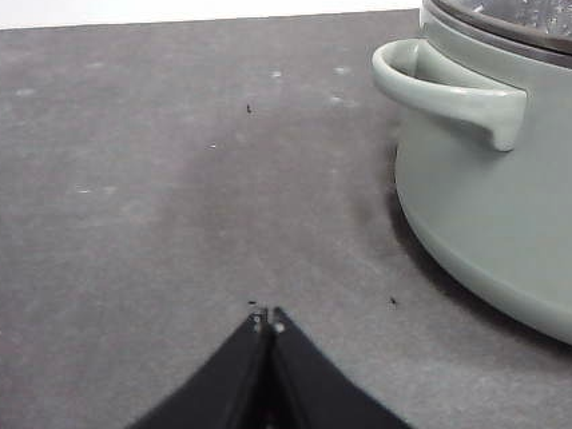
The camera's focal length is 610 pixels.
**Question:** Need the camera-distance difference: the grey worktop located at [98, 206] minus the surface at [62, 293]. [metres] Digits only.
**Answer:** 0.073

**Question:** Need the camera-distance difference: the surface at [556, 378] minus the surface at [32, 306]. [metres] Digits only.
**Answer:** -0.048

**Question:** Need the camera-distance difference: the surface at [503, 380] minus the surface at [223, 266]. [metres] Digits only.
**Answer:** -0.072

